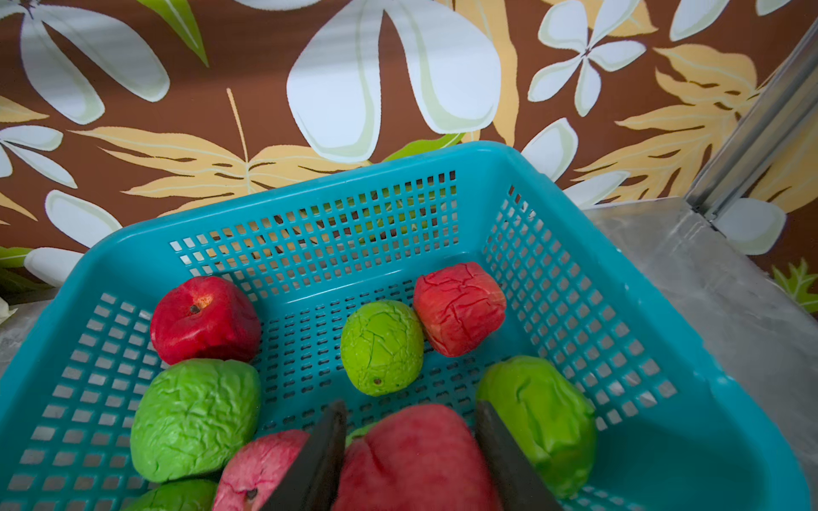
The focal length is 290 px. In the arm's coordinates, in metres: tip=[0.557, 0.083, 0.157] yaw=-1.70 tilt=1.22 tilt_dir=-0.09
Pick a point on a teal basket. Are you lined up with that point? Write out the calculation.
Teal basket: at (309, 194)
Where the gripper would land, going straight down: (408, 418)
Error right in the picture ≈ -0.085 m
Error up in the picture ≈ 0.164 m
Picture right, in the arm's axes = (cos(yaw), sin(yaw)) = (cos(-1.70), sin(-1.70)) = (-0.129, -0.992)
Picture up, in the arm's axes = (-sin(yaw), cos(yaw)) = (0.992, -0.129)
Move = error right * picture right + error up * picture up = -0.085 * (-0.129, -0.992) + 0.164 * (0.992, -0.129) = (0.174, 0.063) m
New position = tip + move = (0.557, 0.083) + (0.174, 0.063) = (0.731, 0.146) m
Distance to move = sqrt(0.174^2 + 0.063^2) = 0.185 m
Lined up (within 0.02 m)? 0.185 >= 0.02, so no
